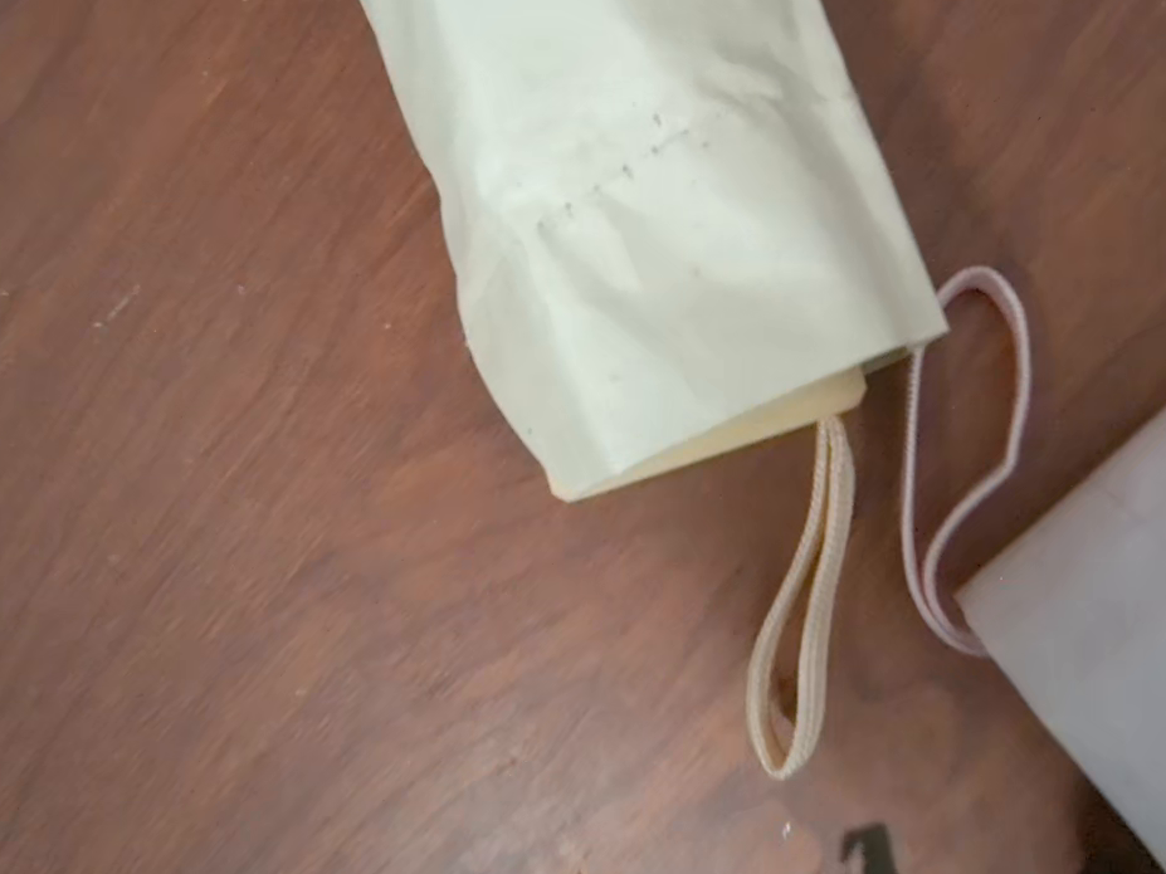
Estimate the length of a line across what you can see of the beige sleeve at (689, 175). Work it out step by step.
Real size ≈ 6.4 cm
Endpoints: (455, 273), (859, 106)
Size in the image = √((859 − 455)² + (273 − 106)²) = 437 px
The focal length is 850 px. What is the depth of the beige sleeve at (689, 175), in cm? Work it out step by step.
Distance from the camera = focal length × real size ÷ size in the image = 850 × 6.4 ÷ 437 = 12.4 cm
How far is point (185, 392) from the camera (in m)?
0.173
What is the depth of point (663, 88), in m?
0.114
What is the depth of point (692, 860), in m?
0.153
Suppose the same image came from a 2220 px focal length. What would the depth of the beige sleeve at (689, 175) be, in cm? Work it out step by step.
Distance from the camera = focal length × real size ÷ size in the image = 2220 × 6.4 ÷ 437 = 32.5 cm
